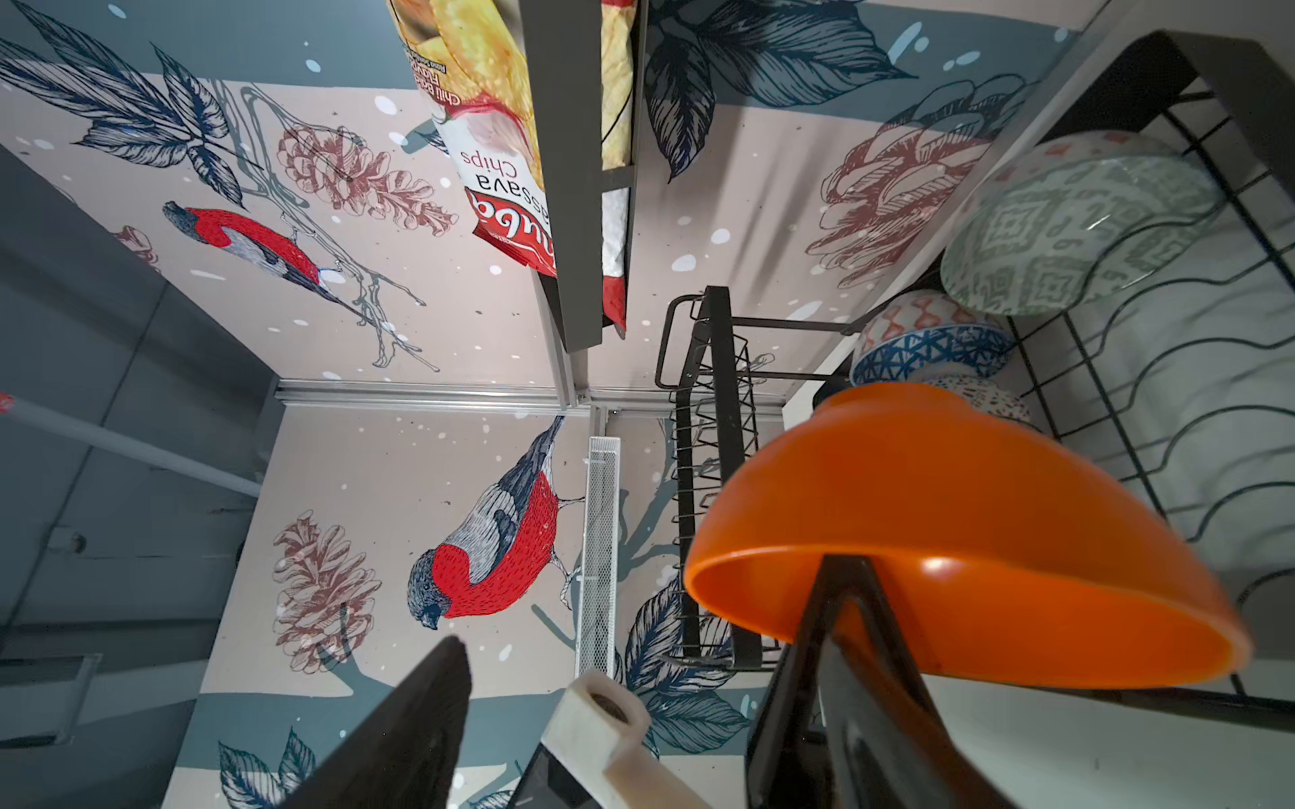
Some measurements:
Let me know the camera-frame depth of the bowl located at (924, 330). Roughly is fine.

34 centimeters

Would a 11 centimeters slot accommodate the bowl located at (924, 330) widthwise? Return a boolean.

true

